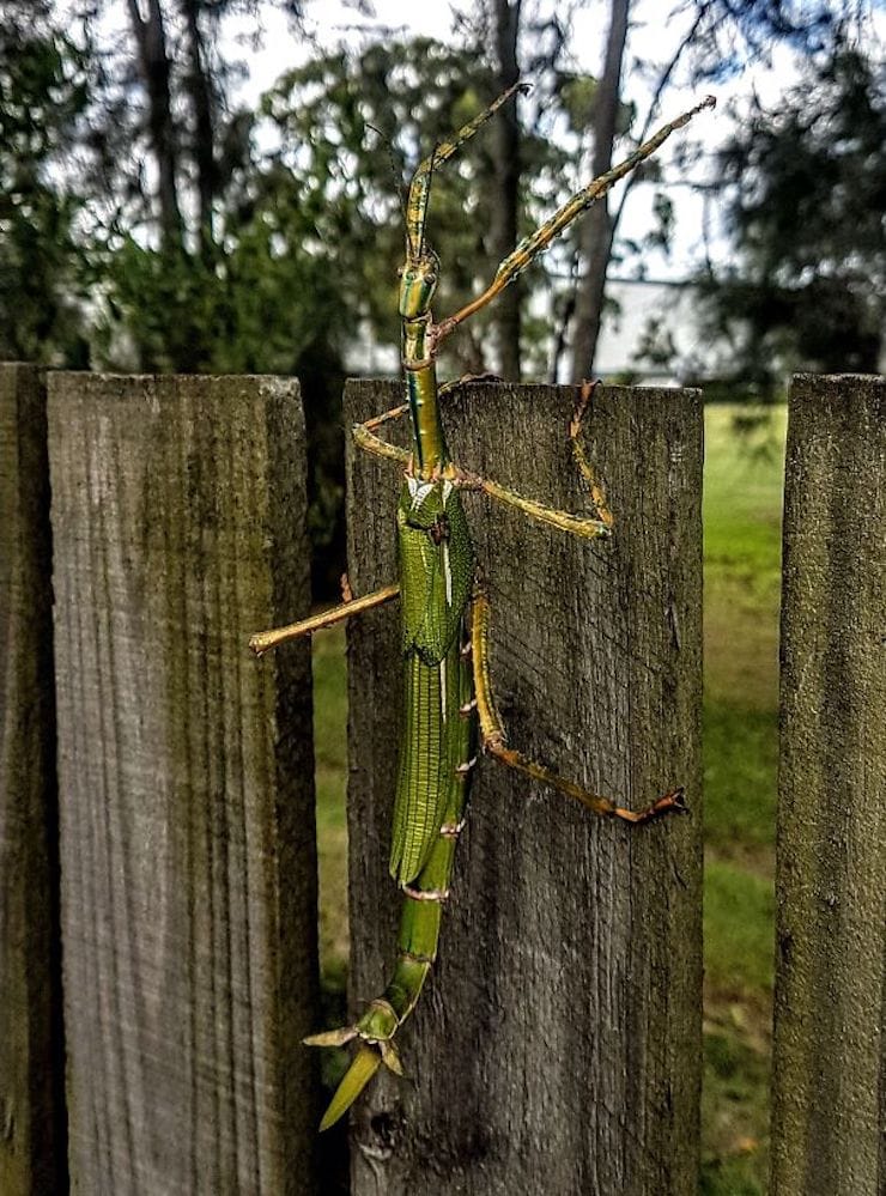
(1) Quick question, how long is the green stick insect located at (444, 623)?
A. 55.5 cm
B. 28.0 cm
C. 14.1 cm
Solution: B
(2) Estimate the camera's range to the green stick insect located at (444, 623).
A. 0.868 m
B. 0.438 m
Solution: B
